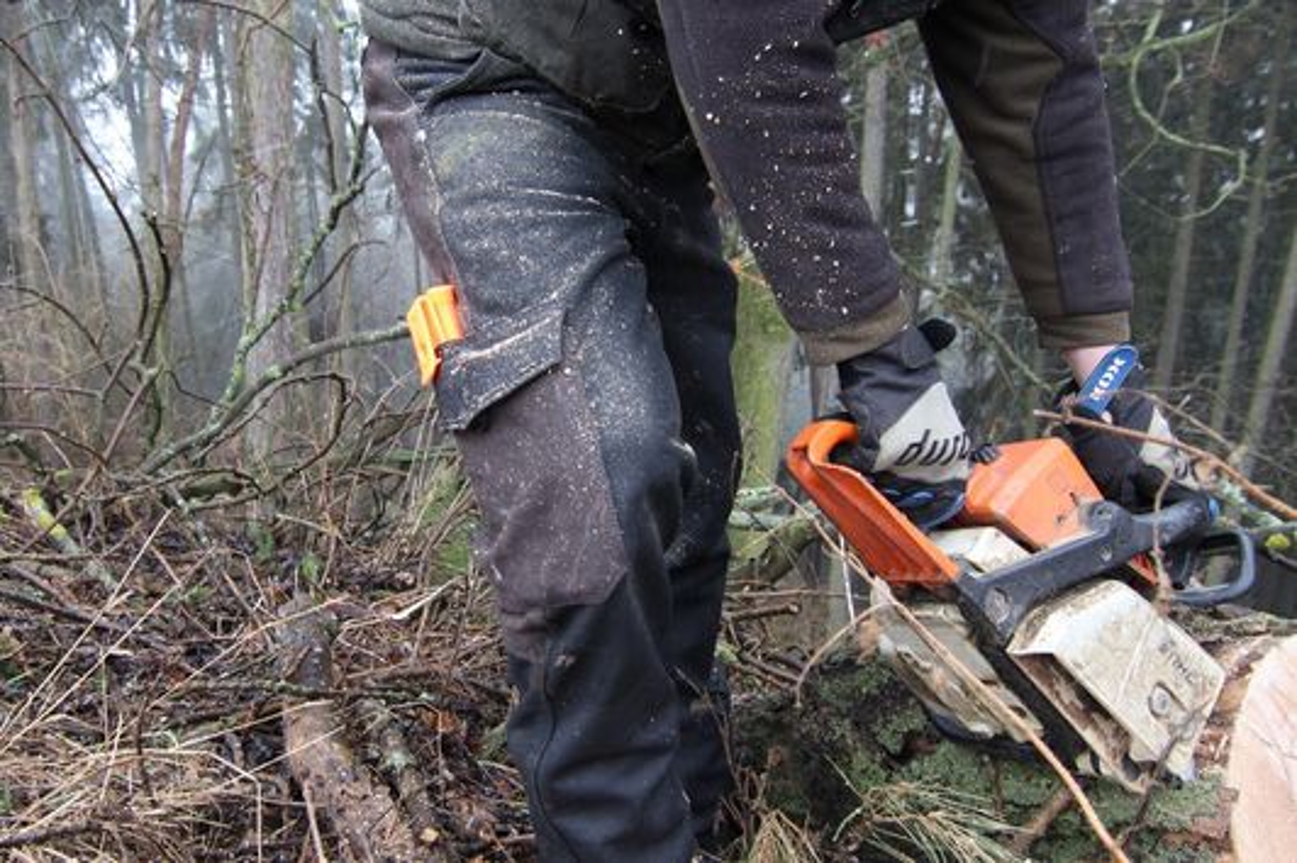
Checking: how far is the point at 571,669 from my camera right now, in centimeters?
around 111.9 centimeters

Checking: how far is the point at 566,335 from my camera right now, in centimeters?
around 110.8 centimeters

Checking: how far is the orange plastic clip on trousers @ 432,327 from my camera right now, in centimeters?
around 117.4 centimeters

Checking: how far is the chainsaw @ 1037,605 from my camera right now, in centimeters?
around 117.9 centimeters

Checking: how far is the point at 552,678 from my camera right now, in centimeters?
around 112.2 centimeters

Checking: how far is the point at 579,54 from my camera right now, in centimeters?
around 118.9 centimeters

